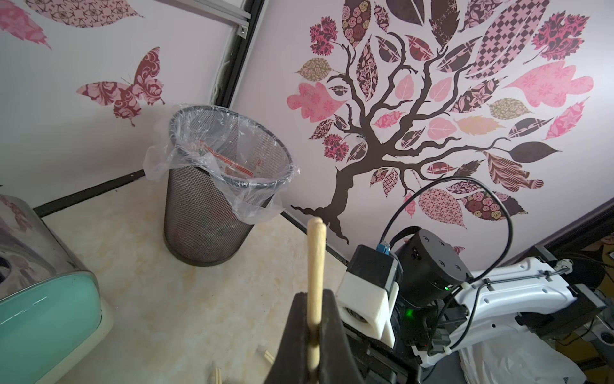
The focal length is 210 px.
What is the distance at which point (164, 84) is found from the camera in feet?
1.790

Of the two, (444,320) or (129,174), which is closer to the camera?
(444,320)

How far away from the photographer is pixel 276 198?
1.588ft

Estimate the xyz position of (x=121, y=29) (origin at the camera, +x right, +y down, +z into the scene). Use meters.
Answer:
(-0.350, -0.269, 0.398)

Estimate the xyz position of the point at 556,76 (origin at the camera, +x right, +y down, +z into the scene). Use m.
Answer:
(0.551, -0.224, 0.476)

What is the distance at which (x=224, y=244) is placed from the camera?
46.2 cm

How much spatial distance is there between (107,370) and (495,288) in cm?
57.4

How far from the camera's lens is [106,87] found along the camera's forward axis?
43.3cm

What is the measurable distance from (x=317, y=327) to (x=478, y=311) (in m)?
0.320

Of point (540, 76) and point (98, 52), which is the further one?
point (540, 76)

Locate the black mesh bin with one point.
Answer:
[199, 216]

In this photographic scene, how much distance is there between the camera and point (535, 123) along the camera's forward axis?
517 millimetres

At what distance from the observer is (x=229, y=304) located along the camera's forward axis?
0.466 meters

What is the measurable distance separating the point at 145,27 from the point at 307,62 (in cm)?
38.4

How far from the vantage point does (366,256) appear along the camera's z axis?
6.28 inches

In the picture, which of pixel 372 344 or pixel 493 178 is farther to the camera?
pixel 493 178

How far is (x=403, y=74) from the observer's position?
566 millimetres

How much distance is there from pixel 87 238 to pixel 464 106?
2.910 feet
